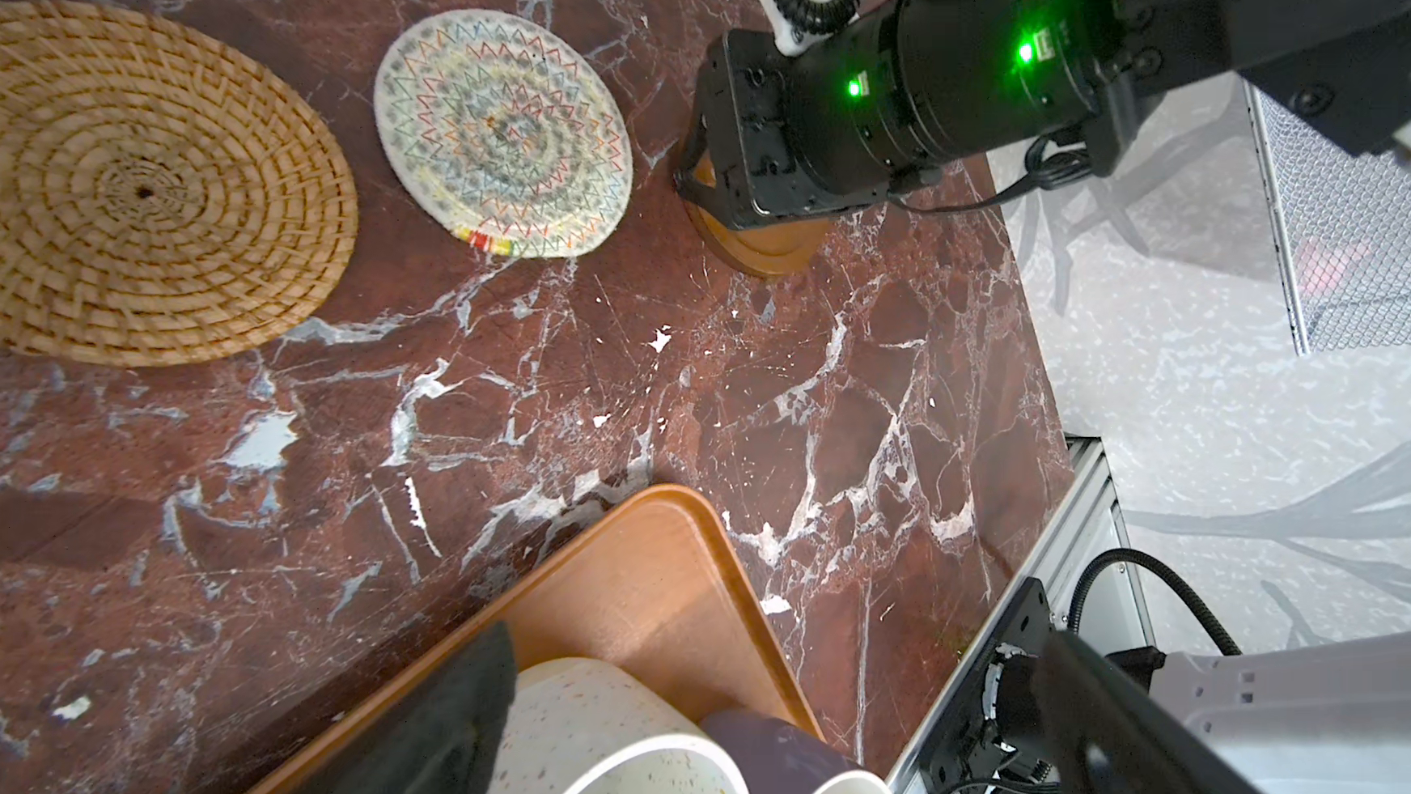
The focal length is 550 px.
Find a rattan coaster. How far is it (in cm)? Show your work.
Pixel: (175, 176)
Edges: (178, 24), (178, 363)
Size in the image = 363 − 24 = 339 px
Actual size ≈ 10.5 cm
Distance = focal length × actual size ÷ size in the image = 550 × 10.5 ÷ 339 = 17.0 cm
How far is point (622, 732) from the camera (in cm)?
16.6
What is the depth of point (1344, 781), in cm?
25.0
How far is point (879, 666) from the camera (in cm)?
37.0
